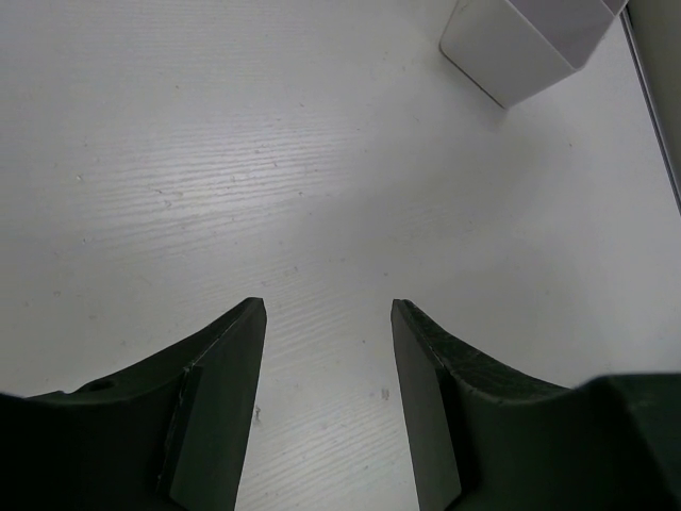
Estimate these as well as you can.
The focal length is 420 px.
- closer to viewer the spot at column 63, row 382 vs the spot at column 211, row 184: the spot at column 63, row 382
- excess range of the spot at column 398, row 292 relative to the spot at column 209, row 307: 6.2 cm
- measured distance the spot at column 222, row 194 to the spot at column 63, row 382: 13.0 cm
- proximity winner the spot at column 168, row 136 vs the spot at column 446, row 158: the spot at column 168, row 136
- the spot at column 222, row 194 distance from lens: 25.5 cm
